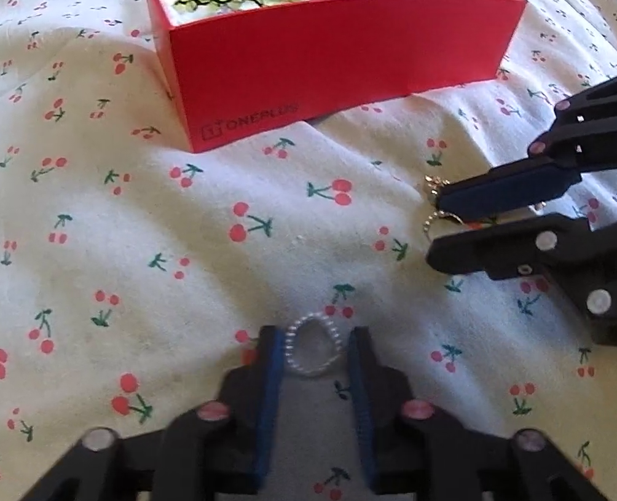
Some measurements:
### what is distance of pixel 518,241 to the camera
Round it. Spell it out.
eleven centimetres

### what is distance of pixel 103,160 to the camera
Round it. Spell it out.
fourteen centimetres

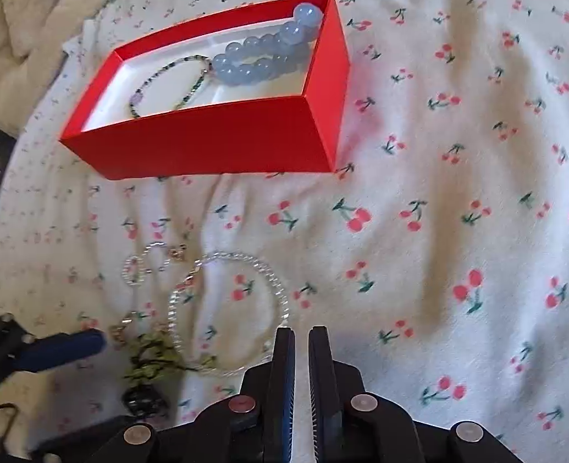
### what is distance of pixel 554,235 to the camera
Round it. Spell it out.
twelve centimetres

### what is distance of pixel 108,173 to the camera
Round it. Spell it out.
twenty-three centimetres

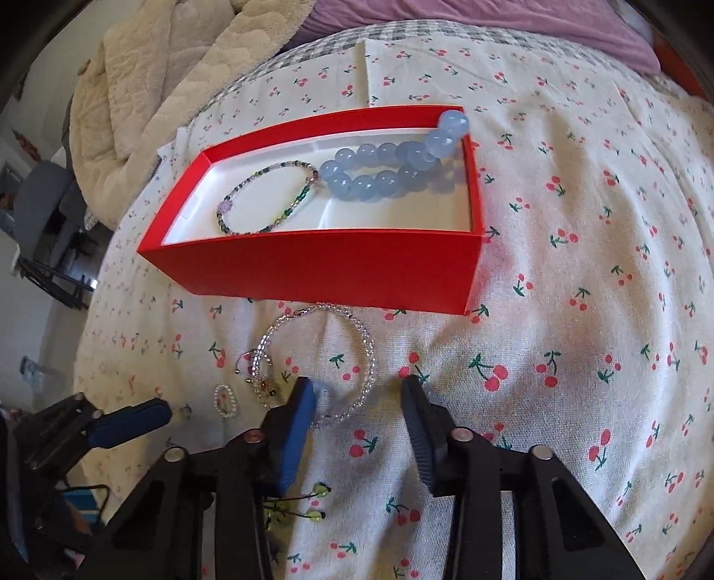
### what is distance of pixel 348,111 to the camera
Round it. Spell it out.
twelve centimetres

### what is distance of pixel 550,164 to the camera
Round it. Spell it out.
thirteen centimetres

